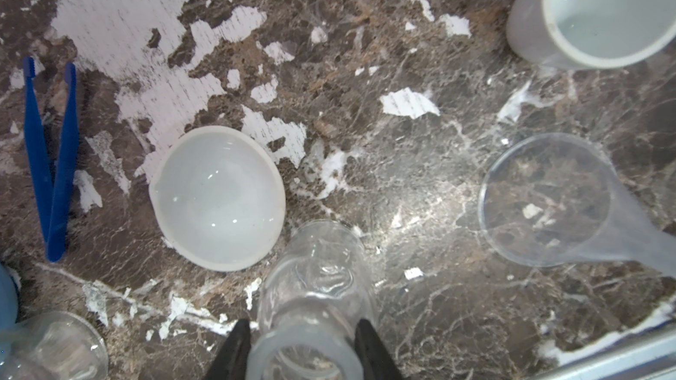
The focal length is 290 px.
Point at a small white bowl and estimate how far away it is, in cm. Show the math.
Position in the image: (215, 189)
Edges: (161, 164), (279, 234)
Span in the image = sqrt((279 - 161)**2 + (234 - 164)**2) = 137 px
Real span ~ 6.4 cm
Distance = focal length * real span / span in the image = 290 * 6.4 / 137 = 13.5 cm
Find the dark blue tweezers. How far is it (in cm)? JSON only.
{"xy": [51, 191], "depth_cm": 16.7}
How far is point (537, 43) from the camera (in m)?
0.107
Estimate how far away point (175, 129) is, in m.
0.157
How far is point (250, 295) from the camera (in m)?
0.169
